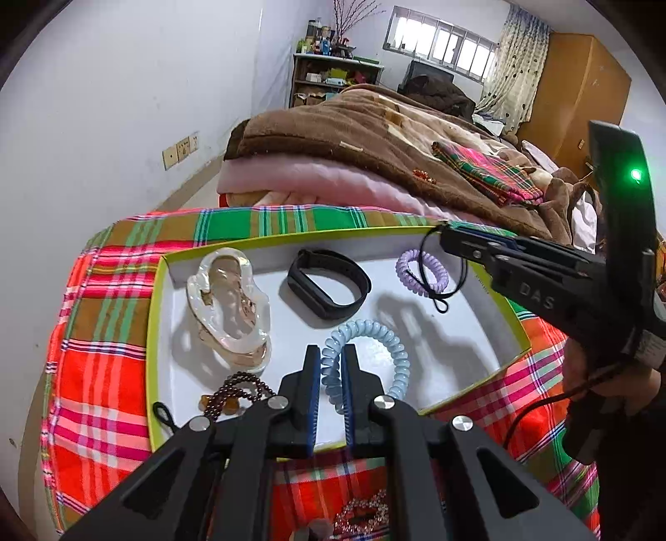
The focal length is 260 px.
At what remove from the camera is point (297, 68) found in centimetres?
157.0

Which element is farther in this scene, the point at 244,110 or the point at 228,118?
the point at 244,110

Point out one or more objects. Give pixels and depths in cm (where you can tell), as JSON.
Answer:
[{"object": "white tray", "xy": [166, 374], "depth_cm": 13.7}, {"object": "bright plaid cloth", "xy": [95, 316]}, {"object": "dark red bead bracelet", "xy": [239, 393]}, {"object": "clear hair clip", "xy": [227, 306]}, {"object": "purple coil hair tie", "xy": [416, 270]}, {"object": "sparkly pink brooch", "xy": [362, 515]}]

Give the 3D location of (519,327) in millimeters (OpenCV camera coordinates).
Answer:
(170, 37, 179)

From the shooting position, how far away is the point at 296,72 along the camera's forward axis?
5.236ft

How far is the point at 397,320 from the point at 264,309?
4.29 inches

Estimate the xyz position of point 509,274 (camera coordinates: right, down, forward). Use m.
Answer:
(0.089, -0.006, 0.104)

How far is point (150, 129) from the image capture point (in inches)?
25.49

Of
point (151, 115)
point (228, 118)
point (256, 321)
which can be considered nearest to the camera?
point (256, 321)

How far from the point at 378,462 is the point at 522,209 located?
694 millimetres

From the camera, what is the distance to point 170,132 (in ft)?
2.49

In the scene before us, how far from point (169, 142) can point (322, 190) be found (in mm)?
874

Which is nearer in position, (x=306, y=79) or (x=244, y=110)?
(x=244, y=110)

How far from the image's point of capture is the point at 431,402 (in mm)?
161

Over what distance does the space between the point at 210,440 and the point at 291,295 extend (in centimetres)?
14.7

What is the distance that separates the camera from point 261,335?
13.6 cm

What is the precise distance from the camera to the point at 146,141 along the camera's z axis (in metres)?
0.66

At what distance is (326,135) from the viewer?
1.283 ft
